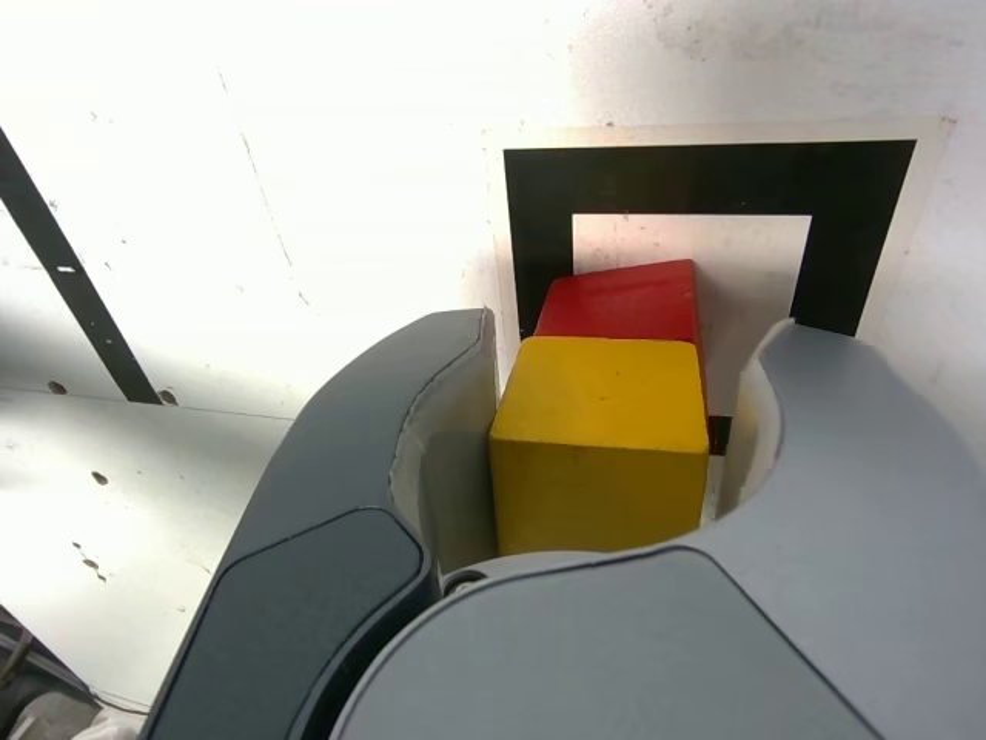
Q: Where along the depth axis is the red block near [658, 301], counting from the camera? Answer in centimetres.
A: 15.6
